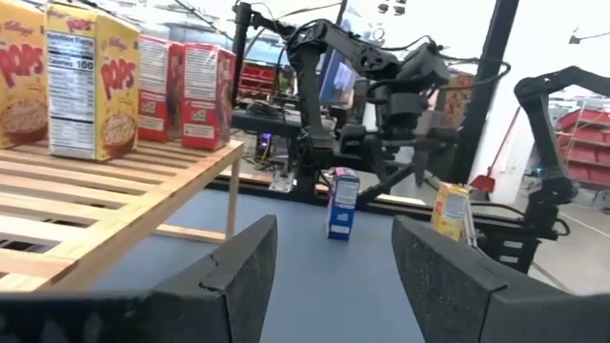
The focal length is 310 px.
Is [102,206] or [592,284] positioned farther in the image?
[592,284]

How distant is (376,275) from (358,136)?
22.1cm

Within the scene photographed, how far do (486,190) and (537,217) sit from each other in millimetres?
3854

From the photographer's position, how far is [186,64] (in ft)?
1.14

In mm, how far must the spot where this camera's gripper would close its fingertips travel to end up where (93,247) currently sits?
120

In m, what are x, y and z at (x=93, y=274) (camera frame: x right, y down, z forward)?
(-0.103, 0.049, 0.148)

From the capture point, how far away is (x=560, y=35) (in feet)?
11.91

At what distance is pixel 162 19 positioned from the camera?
172.21 inches

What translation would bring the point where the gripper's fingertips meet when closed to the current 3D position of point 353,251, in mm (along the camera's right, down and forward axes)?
(70, 117, 437)

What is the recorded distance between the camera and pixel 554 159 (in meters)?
0.72

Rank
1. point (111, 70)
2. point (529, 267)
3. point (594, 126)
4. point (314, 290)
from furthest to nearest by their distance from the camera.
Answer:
point (594, 126), point (529, 267), point (314, 290), point (111, 70)

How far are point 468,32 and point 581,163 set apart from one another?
8.166 ft

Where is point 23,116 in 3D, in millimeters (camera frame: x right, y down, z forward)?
(-261, -53, 280)

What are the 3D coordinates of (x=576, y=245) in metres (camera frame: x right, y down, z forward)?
(2.753, 0.728, 3.131)

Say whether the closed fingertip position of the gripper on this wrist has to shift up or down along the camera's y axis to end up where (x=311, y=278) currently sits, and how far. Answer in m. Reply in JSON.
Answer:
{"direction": "down", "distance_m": 0.131}

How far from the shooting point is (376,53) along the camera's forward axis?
54.3 centimetres

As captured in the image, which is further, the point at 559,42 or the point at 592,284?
the point at 559,42

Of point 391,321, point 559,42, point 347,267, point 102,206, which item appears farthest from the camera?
point 559,42

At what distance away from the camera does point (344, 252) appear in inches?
21.19

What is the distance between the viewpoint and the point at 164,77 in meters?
0.36

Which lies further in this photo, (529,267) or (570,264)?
(570,264)

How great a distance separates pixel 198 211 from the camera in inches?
23.78

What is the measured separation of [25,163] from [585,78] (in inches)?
37.20

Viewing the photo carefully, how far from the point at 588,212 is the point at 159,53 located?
18.395 feet

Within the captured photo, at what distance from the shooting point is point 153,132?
37.4 cm

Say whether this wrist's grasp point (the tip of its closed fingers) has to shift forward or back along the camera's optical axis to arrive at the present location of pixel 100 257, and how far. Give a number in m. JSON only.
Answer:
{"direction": "forward", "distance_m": 0.043}
